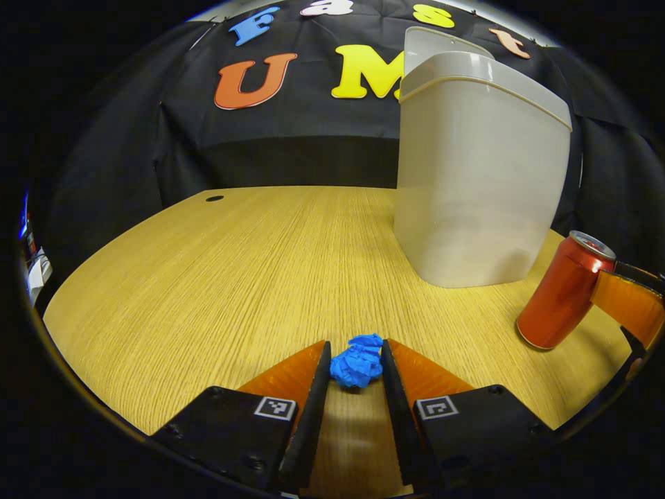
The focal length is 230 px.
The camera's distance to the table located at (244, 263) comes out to 24.6 centimetres.
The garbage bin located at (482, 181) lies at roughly 14.6 centimetres from the camera.
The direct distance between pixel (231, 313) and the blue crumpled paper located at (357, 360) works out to 12.0 centimetres.
